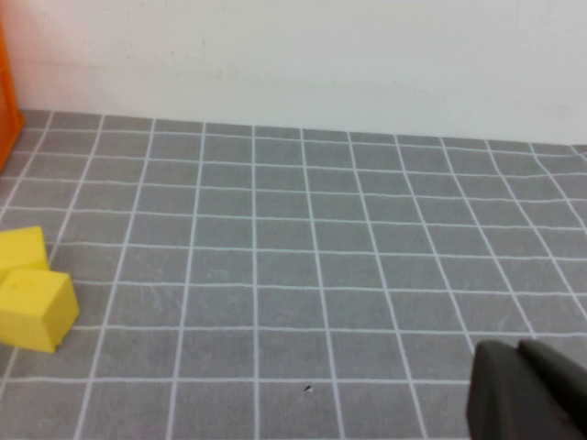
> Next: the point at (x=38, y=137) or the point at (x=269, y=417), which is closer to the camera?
the point at (x=269, y=417)
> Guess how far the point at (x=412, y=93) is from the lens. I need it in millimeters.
571 millimeters
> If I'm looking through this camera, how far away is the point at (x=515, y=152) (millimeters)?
599 millimeters
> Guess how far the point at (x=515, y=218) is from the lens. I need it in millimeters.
510 millimeters
